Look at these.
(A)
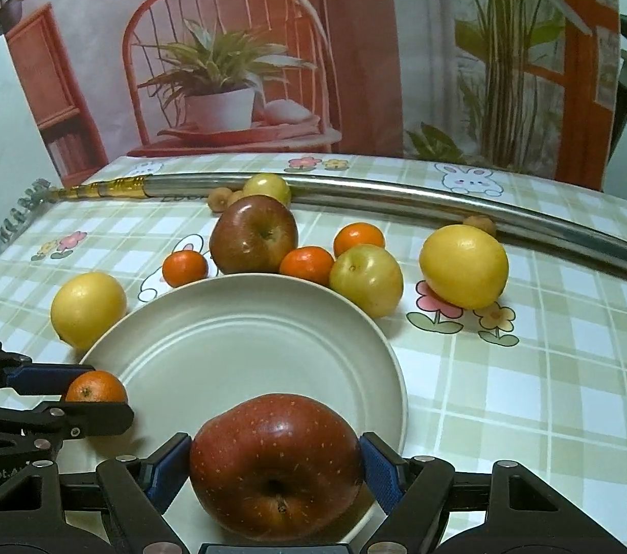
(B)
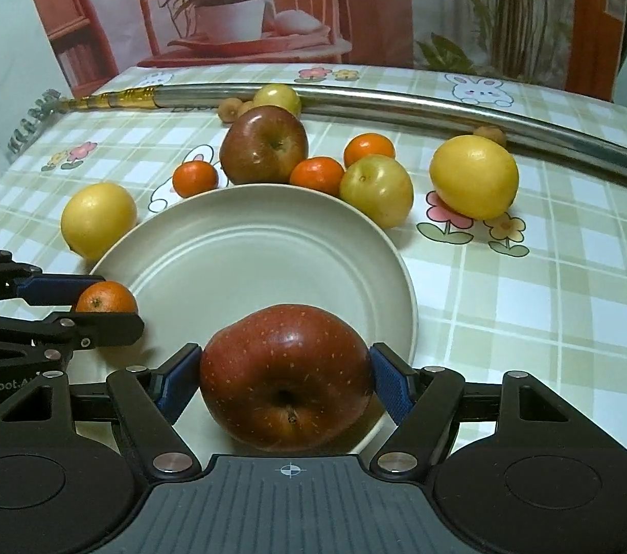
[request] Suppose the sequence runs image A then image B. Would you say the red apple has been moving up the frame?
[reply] Yes
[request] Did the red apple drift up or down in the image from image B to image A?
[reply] Down
